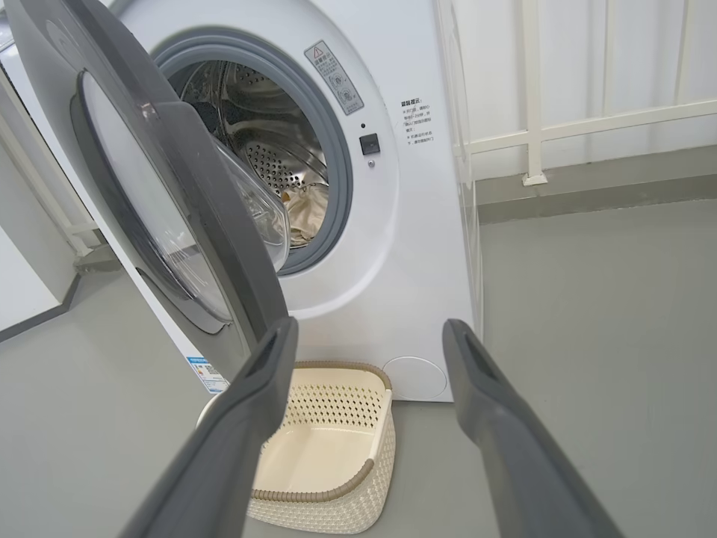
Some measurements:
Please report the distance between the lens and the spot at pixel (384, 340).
55cm
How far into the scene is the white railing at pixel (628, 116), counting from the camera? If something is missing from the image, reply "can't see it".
99cm
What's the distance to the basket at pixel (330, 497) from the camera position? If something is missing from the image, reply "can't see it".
38cm
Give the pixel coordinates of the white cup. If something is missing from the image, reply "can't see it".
can't see it
